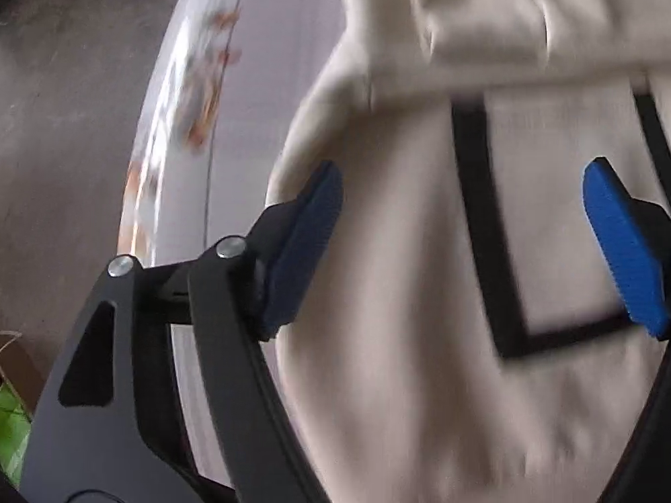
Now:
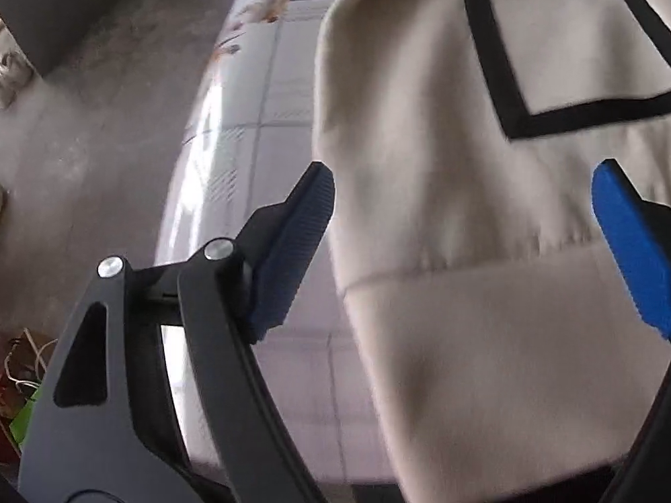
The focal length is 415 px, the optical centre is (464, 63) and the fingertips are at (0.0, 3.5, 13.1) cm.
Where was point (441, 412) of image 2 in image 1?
out of view
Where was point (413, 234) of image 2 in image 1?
[407, 484]
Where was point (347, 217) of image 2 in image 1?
[333, 464]
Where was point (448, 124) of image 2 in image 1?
[437, 360]
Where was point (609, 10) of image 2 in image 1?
[627, 155]
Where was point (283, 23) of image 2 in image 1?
[213, 156]
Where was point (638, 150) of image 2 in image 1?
[634, 370]
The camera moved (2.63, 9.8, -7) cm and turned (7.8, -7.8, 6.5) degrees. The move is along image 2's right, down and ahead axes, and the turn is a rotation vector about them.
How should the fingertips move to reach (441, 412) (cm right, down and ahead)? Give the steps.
Same point in image 1: out of view, so can't triangulate
Depth by eye: about 10.2 cm
Right of the camera: about -0.8 cm
Down from the camera: about 11.8 cm
Offset = (right, down, depth) - fingertips = (-0.8, 11.8, 10.2) - (0.0, 3.5, 13.1) = (-0.8, 8.3, -2.9) cm
Is that point where the fingertips would close? no
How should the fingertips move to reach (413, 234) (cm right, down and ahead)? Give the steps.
Same point in image 1: (407, 484)
Lens distortion: too large to triangulate
Depth by eye: about 14.6 cm
Right of the camera: about -2.0 cm
Down from the camera: about 6.4 cm
Offset = (right, down, depth) - fingertips = (-2.0, 6.4, 14.6) - (0.0, 3.5, 13.1) = (-2.0, 2.9, 1.5) cm
Is that point where the fingertips would close? no
